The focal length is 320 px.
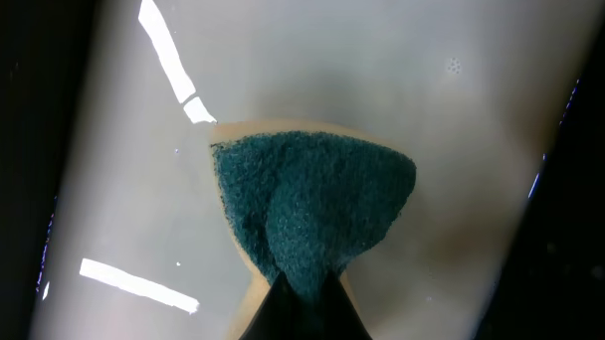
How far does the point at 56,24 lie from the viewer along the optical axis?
0.100 meters

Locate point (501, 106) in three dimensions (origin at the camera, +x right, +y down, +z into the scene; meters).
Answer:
(0.074, -0.024, 0.118)

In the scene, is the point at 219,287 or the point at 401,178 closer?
the point at 401,178

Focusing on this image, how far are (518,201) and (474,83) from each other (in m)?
0.049

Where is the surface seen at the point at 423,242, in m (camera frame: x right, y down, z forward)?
(0.047, 0.028, 0.125)

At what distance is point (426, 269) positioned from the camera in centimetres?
12.6

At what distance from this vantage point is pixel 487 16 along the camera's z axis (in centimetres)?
11.4

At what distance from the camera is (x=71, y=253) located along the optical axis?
12.2 cm

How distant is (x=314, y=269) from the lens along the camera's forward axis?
90mm

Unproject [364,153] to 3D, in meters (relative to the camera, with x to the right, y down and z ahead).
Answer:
(0.019, -0.005, 0.101)

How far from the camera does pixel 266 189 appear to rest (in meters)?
0.098

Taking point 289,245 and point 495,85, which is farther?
point 495,85

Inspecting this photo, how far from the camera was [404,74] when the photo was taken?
11.7 cm

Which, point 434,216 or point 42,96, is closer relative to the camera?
point 42,96

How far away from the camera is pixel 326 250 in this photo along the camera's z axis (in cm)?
9.5

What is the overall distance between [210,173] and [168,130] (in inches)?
0.84

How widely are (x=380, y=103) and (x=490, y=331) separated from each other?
9.9 cm

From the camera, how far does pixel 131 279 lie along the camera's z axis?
0.411ft

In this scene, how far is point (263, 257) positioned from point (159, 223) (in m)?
0.050

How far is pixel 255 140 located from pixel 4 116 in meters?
0.071

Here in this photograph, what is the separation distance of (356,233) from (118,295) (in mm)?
97
